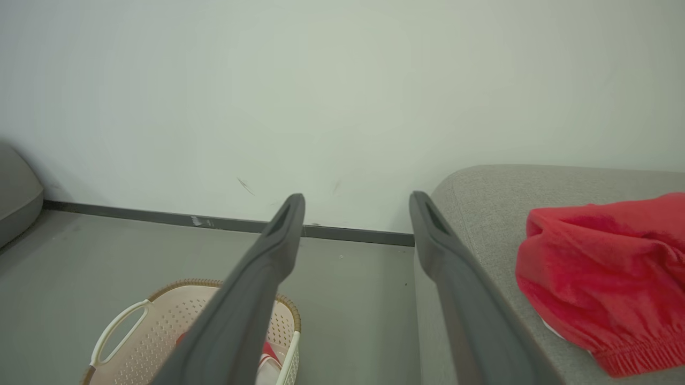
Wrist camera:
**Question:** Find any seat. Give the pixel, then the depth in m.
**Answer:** 482,193, 0.374 m

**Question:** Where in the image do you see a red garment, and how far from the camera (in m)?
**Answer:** 605,267, 0.178 m

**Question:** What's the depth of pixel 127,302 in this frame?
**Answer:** 0.666 m

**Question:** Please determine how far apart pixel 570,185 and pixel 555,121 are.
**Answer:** 0.218 m

